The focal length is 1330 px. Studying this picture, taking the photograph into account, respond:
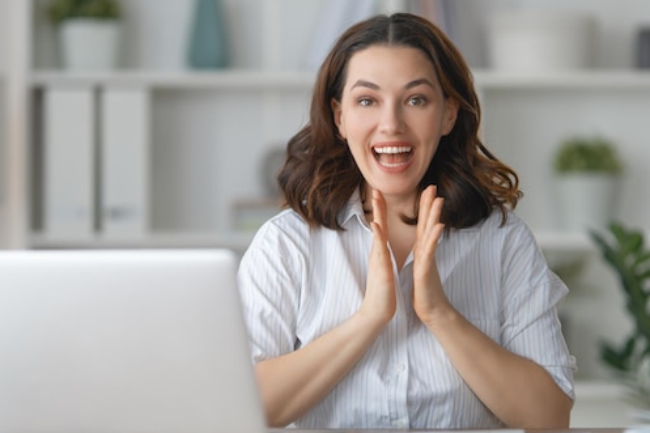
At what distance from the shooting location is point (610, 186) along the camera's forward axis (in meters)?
4.08

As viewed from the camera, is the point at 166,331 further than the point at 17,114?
No

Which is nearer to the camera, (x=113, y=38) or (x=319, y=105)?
(x=319, y=105)

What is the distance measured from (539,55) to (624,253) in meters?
0.91

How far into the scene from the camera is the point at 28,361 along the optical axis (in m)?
1.45

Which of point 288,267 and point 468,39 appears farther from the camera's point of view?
point 468,39

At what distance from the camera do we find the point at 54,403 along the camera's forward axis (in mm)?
1457

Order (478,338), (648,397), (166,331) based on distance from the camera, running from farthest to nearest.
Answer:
(648,397)
(478,338)
(166,331)

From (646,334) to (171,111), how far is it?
164cm

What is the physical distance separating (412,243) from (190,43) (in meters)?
2.09

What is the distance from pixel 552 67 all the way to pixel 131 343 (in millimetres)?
2871

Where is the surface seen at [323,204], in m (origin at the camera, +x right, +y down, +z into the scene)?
(0.00, -0.02, 2.12)

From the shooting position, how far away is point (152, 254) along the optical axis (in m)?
1.36

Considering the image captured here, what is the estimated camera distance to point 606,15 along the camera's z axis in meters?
4.24

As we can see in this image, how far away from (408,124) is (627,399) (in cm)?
212

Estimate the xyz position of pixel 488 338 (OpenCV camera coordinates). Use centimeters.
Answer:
(24, 18, 193)

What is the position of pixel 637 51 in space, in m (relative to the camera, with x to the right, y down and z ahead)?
(0.97, -0.51, 4.12)

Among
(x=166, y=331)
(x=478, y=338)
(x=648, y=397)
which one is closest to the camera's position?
(x=166, y=331)

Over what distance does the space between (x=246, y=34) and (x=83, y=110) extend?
0.58m

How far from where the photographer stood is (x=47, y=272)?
1414 mm

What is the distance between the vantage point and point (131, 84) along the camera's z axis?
13.2 feet

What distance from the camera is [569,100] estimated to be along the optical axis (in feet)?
13.8

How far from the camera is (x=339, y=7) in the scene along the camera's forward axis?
4.05 m
